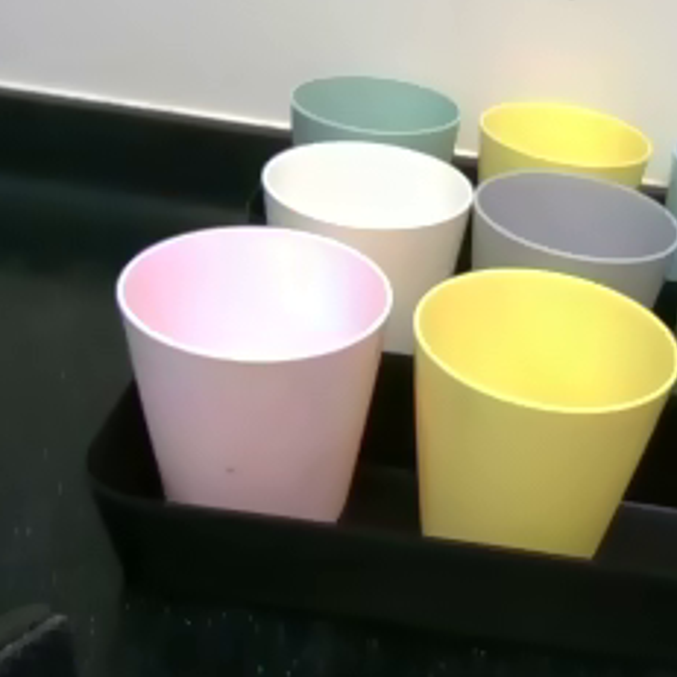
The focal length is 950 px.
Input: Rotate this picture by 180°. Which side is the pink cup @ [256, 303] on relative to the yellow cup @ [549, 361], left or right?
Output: right
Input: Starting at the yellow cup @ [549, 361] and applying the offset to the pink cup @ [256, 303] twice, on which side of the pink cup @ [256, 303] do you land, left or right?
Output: left
